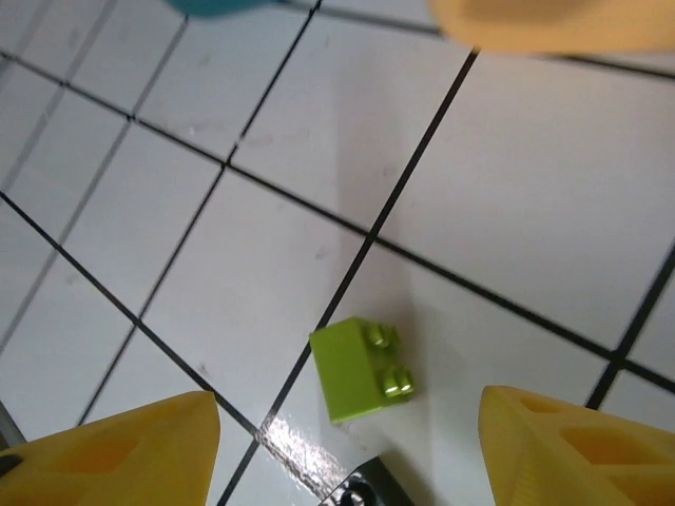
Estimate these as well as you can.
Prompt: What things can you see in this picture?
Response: A toy brick, gripper fingers and a tiled surface

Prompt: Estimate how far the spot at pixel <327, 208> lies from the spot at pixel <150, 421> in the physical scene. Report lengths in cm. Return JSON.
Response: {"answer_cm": 13.5}

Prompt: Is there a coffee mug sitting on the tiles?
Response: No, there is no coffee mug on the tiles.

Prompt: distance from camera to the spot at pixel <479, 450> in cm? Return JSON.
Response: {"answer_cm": 14.5}

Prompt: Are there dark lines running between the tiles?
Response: Yes, dark lines run between the tiles.

